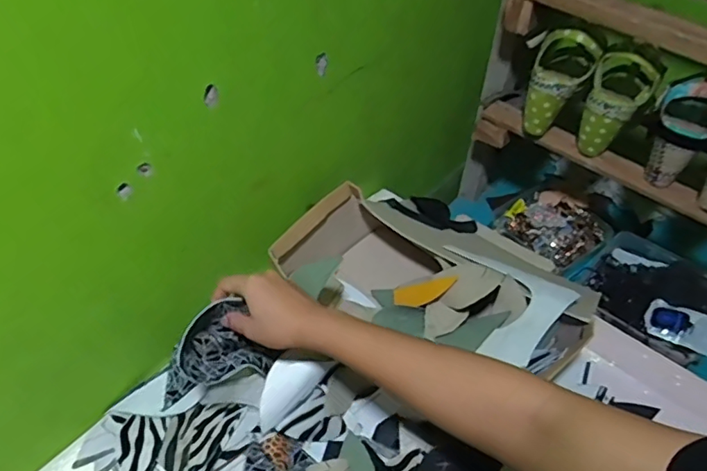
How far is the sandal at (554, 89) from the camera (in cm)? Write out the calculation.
Opposite edges: (580, 29), (529, 137)
Actual size ≈ 16.4 cm
Size in pixels = √((580 − 529)² + (137 − 29)²) = 119 px
Focal length ≈ 550 px
Depth = focal length × actual size ÷ size in pixels = 550 × 16.4 ÷ 119 = 75.8 cm
